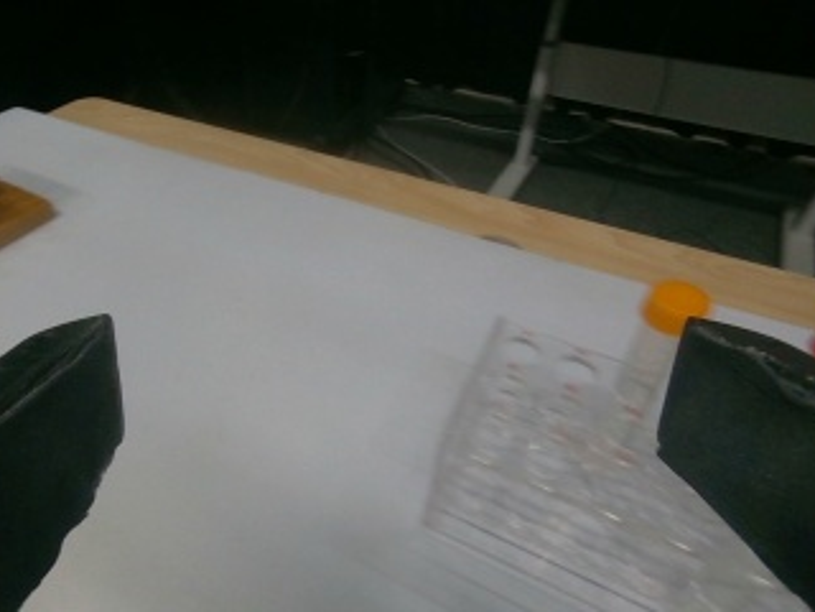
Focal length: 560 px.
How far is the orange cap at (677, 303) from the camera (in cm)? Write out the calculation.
Physical size ≈ 2.0 cm
Opposite edges: (663, 332), (687, 284)
Size in pixels = √((687 - 663)² + (332 - 284)²) = 54 px
Distance from the camera = focal length · physical size / size in pixels = 560 · 2.0 / 54 = 20.7 cm
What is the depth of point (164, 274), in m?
0.400
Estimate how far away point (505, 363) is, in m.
0.243
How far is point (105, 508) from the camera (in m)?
0.267
